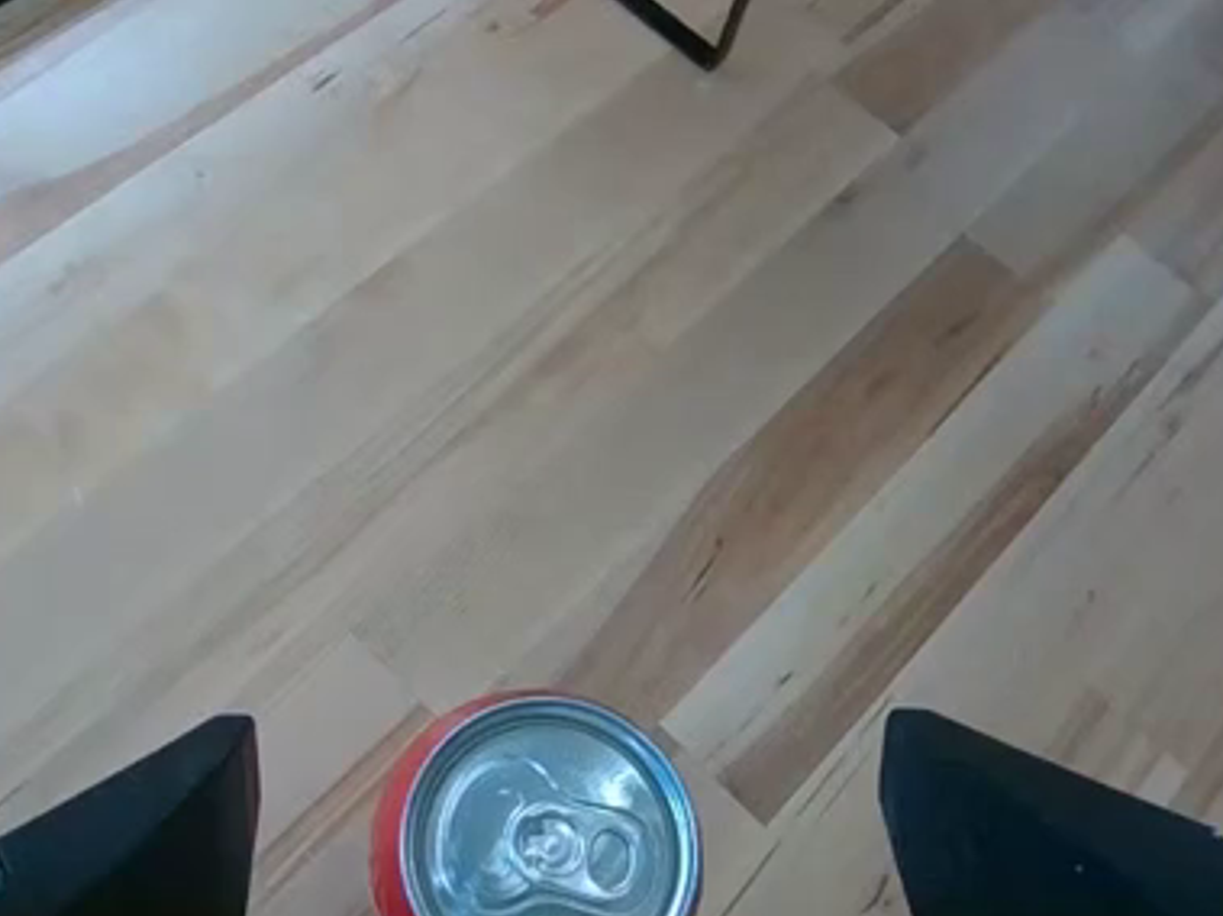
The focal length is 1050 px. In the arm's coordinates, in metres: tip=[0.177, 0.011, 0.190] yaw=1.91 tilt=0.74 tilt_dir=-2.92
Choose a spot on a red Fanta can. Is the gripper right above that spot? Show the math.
Red Fanta can: at (537, 853)
Going straight down, the gripper lands at: (487, 865)
Gap right in the picture ≈ 0.008 m
Gap up in the picture ≈ 0.002 m
Picture right, in the arm's axes = (cos(yaw), sin(yaw)) = (cos(1.91), sin(1.91)) = (-0.333, 0.943)
Picture up, in the arm's axes = (-sin(yaw), cos(yaw)) = (-0.943, -0.333)
Move = gap right * picture right + gap up * picture up = 0.008 * (-0.333, 0.943) + 0.002 * (-0.943, -0.333) = (-0.005, 0.007) m
Goal = tip + move = (0.177, 0.011) + (-0.005, 0.007) = (0.172, 0.018) m
Distance to move = sqrt((-0.005)^2 + 0.007^2) = 0.009 m
Lined up (within 0.02 m)? 0.009 < 0.02, so yes
